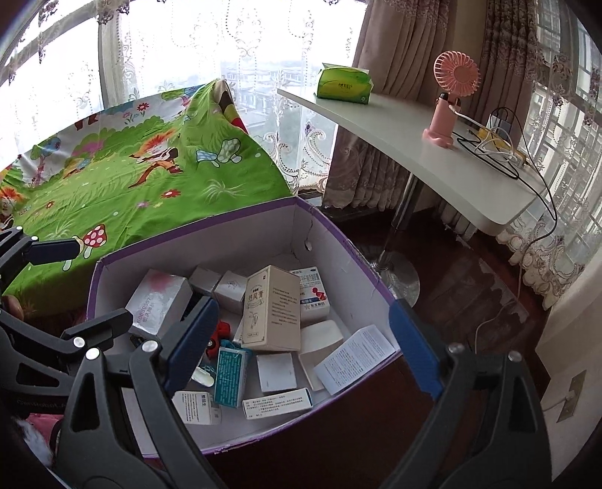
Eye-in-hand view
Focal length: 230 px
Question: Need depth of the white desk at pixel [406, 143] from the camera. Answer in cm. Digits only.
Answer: 31.1

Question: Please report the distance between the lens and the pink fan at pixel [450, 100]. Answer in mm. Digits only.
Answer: 299

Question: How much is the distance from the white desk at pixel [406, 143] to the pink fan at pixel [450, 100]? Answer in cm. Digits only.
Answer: 14.1

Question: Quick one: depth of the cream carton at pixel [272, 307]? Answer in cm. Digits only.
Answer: 24.5

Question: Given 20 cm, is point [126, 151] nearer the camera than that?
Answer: No

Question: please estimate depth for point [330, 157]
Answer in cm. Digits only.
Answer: 101.5

